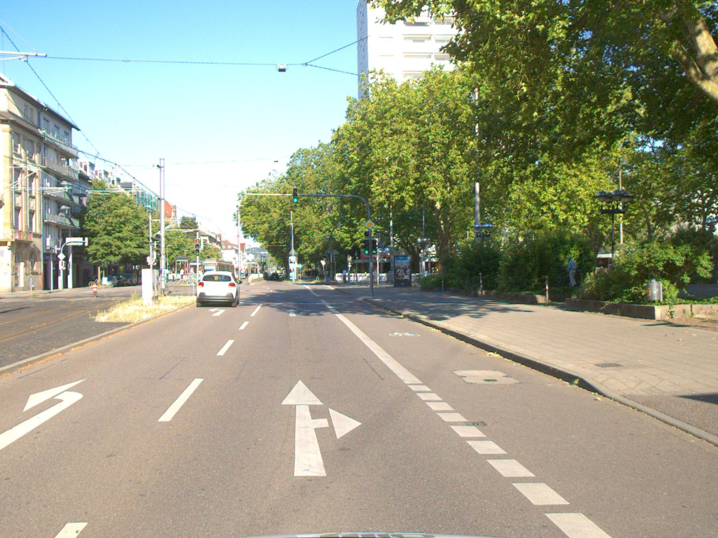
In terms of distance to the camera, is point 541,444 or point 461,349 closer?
point 541,444

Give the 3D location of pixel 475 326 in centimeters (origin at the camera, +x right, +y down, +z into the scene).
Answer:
(317, 151, 1997)

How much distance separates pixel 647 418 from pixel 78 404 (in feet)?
21.8

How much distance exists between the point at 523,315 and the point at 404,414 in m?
15.3

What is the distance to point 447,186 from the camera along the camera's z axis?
5900cm

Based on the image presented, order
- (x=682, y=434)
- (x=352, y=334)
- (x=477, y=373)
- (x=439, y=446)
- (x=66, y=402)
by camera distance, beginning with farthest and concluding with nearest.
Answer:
(x=352, y=334) > (x=477, y=373) > (x=66, y=402) > (x=682, y=434) > (x=439, y=446)

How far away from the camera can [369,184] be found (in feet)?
187

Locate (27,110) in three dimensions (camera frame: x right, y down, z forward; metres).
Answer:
(-33.57, -15.32, 72.35)

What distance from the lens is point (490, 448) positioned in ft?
22.2

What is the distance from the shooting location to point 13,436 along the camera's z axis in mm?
6978

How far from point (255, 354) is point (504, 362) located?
4.78 m

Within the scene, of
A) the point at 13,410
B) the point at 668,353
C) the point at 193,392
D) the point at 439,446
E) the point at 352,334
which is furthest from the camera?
the point at 352,334

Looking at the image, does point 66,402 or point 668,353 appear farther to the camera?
point 668,353

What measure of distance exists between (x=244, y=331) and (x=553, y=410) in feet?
40.7

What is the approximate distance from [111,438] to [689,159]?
2247cm

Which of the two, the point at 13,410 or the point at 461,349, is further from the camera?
the point at 461,349

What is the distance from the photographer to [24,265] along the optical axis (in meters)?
70.3

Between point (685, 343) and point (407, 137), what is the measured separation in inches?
1604

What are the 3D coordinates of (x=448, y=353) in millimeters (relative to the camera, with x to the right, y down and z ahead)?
(1846, 1657, 14969)

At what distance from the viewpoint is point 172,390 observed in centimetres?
986

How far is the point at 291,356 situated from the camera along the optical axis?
14.1 metres

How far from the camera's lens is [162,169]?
40.7 meters

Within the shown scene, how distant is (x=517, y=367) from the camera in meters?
12.8
